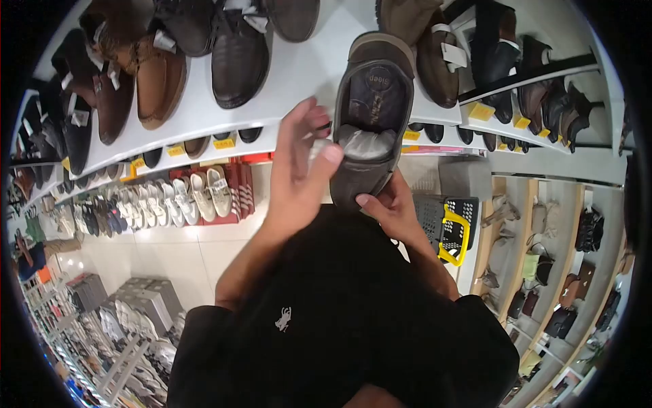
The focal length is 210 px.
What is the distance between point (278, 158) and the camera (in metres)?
0.22

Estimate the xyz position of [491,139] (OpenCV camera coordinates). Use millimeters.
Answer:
(875, -321, 796)

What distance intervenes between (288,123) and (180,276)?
1.84 metres

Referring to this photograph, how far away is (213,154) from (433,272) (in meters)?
0.76

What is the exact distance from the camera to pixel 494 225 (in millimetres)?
1364

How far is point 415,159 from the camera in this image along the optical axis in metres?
1.52

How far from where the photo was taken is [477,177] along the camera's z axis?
1233 millimetres

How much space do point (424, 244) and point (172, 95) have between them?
0.52 meters

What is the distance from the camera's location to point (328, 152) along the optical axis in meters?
0.18

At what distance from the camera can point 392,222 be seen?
30.1 centimetres

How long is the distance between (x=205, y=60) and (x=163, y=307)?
1.78 meters

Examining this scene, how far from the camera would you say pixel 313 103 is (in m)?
0.22

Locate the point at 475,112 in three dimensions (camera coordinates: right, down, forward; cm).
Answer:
(34.2, -20.1, 34.9)

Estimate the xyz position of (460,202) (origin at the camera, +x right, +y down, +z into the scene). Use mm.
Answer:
(992, 12, 1291)

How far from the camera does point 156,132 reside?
0.29m

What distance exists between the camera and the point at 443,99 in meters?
0.32

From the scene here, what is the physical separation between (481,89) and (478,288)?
197.6 centimetres

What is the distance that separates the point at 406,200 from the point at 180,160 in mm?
776
